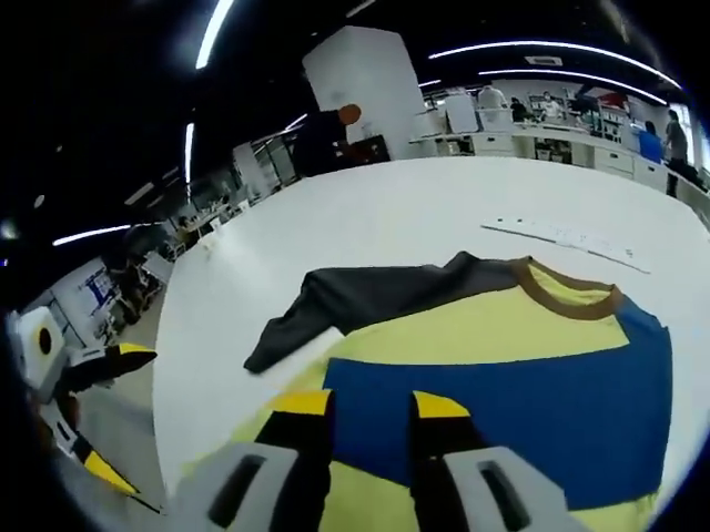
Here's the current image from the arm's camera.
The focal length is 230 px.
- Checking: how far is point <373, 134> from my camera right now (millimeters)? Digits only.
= 2303
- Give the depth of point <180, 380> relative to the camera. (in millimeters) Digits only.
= 247
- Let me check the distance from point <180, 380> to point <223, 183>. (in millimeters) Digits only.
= 5800
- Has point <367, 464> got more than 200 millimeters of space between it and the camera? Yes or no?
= no
